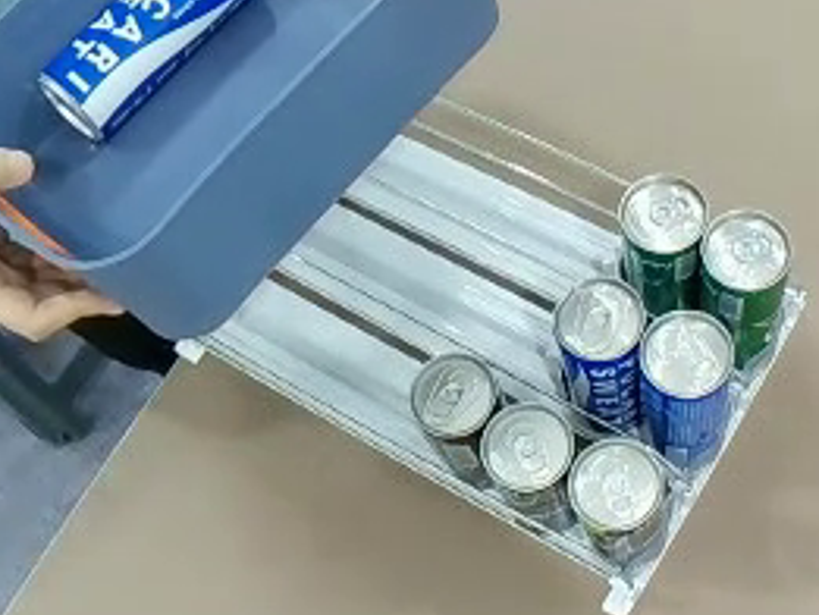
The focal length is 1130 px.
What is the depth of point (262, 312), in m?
0.818
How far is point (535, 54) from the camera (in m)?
0.862
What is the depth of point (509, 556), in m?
0.723
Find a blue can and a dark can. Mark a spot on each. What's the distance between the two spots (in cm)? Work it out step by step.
Blue can: pixel (149, 29), depth: about 60.9 cm
Dark can: pixel (597, 327), depth: about 61.7 cm
Difference in the image plane: about 30.4 cm
Depth difference = 61.7 - 60.9 = 0.8 cm
Straight-line distance = sqrt(difference in the image plane^2 + depth difference^2) = sqrt(30.4^2 + 0.8^2) = 30.4 cm
